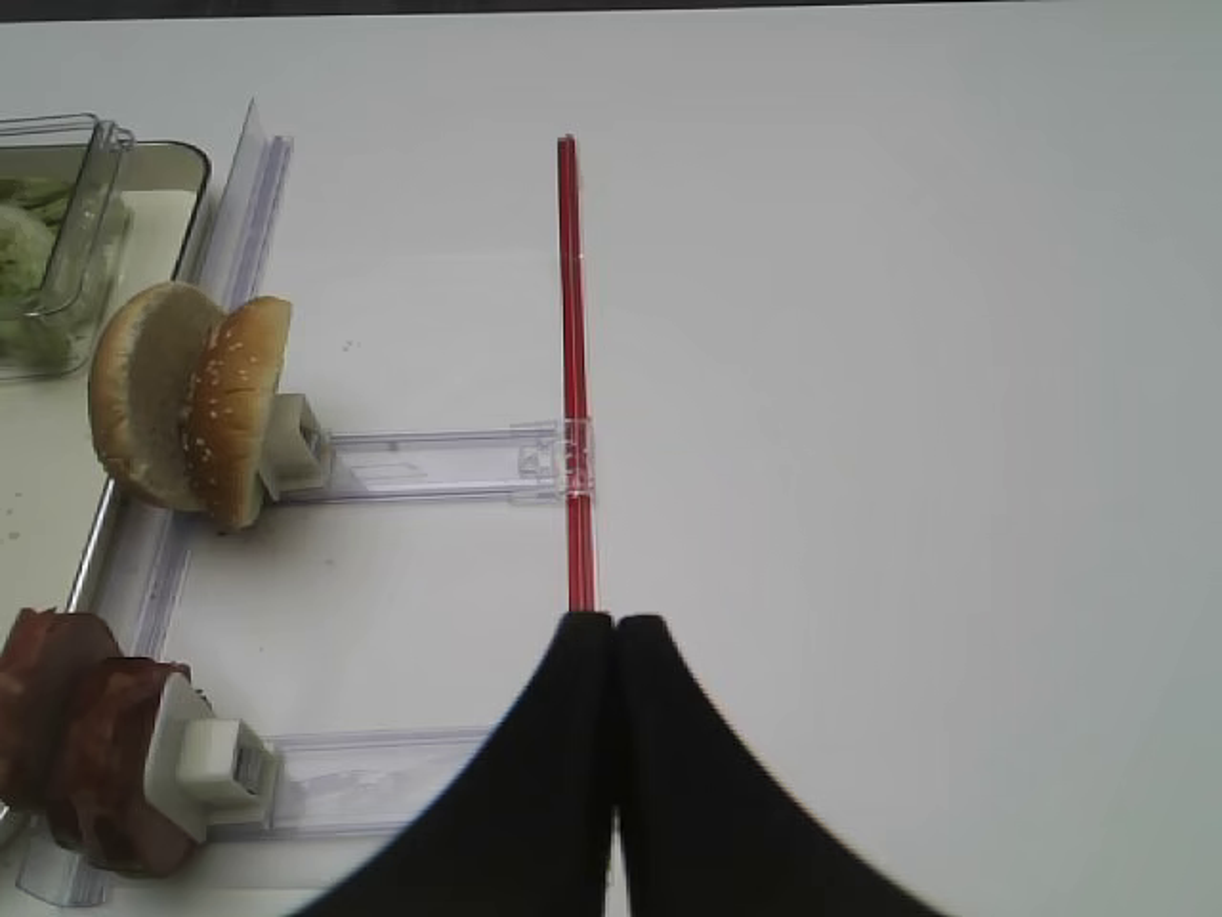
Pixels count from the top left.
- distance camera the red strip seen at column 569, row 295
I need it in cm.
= 47.0
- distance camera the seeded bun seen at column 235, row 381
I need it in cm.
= 32.8
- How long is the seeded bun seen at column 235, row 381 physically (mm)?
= 80
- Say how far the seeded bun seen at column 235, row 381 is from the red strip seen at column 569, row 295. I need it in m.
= 0.186
